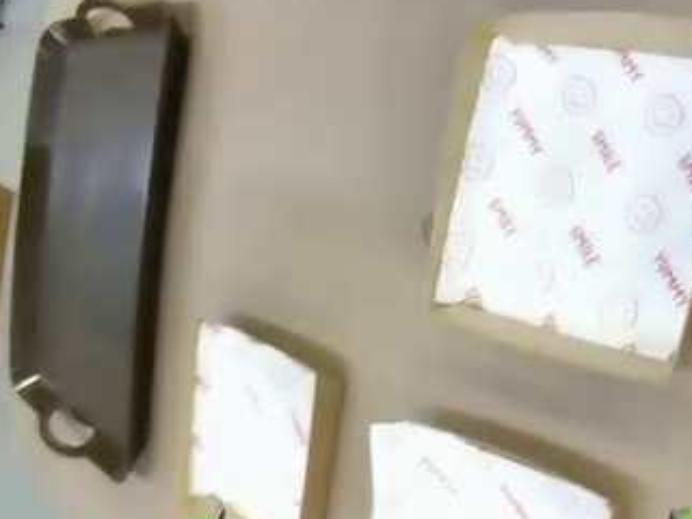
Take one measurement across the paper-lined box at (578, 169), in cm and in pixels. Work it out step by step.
Actual span: about 15.3 cm
Opposite edges: (548, 353), (605, 16)
Span in the image = sqrt((605 - 548)^2 + (353 - 16)^2) = 342 px
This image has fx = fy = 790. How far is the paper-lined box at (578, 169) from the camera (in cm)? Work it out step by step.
Depth = focal length * actual span / span in the image = 790 * 15.3 / 342 = 35.3 cm
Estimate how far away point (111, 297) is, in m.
0.64
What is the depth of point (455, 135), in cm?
37.3
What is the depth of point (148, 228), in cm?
56.4
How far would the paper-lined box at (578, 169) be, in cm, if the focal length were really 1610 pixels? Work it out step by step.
Depth = focal length * actual span / span in the image = 1610 * 15.3 / 342 = 72.0 cm
